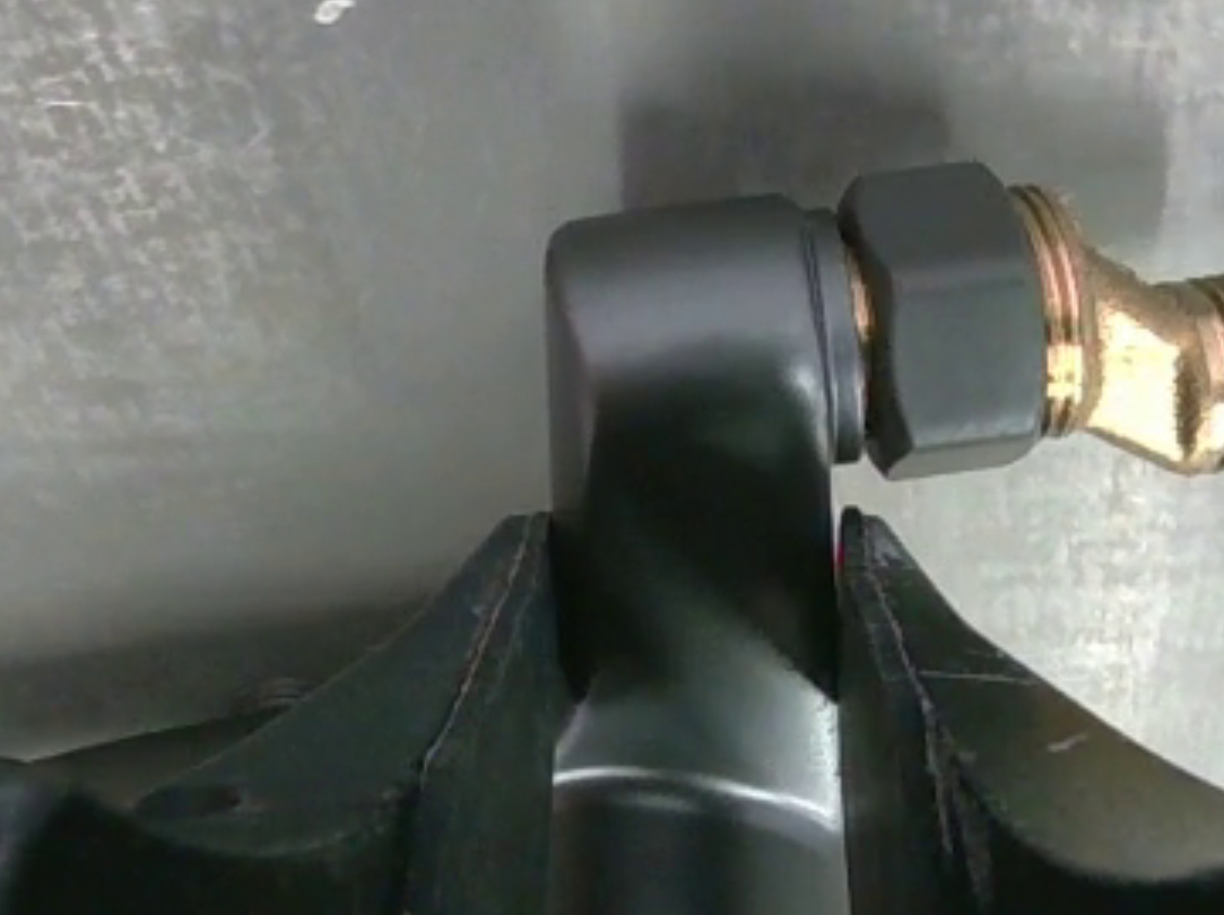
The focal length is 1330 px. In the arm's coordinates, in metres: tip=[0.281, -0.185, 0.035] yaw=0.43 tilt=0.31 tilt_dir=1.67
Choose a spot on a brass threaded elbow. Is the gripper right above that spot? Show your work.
Brass threaded elbow: pixel (1212, 364)
Going straight down, the gripper lands at: (700, 551)
Offset right in the image ≈ 0.048 m
Offset up in the image ≈ 0.028 m
Image right, in the arm's axes = (cos(yaw), sin(yaw)) = (cos(0.43), sin(0.43)) = (0.909, 0.417)
Image up, in the arm's axes = (-sin(yaw), cos(yaw)) = (-0.417, 0.909)
Move = offset right · image right + offset up · image up = 0.048 · (0.909, 0.417) + 0.028 · (-0.417, 0.909) = (0.032, 0.045) m
Target = tip + move = (0.281, -0.185) + (0.032, 0.045) = (0.313, -0.140) m
Length of the move = √(0.032² + 0.045²) = 0.055 m
Lined up (within 0.02 m)? 0.055 ≥ 0.02, so no
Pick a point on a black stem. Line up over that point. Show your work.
Black stem: pixel (693, 418)
Going straight down, the gripper lands at: (700, 551)
Offset right in the image ≈ -0.002 m
Offset up in the image ≈ 0.029 m
Image right, in the arm's axes = (cos(yaw), sin(yaw)) = (cos(0.43), sin(0.43)) = (0.909, 0.417)
Image up, in the arm's axes = (-sin(yaw), cos(yaw)) = (-0.417, 0.909)
Move = offset right · image right + offset up · image up = -0.002 · (0.909, 0.417) + 0.029 · (-0.417, 0.909) = (-0.014, 0.026) m
Target = tip + move = (0.281, -0.185) + (-0.014, 0.026) = (0.267, -0.159) m
Length of the move = √((-0.014)² + 0.026²) = 0.030 m
Already lined up (within 0.02 m)? 0.030 ≥ 0.02, so no
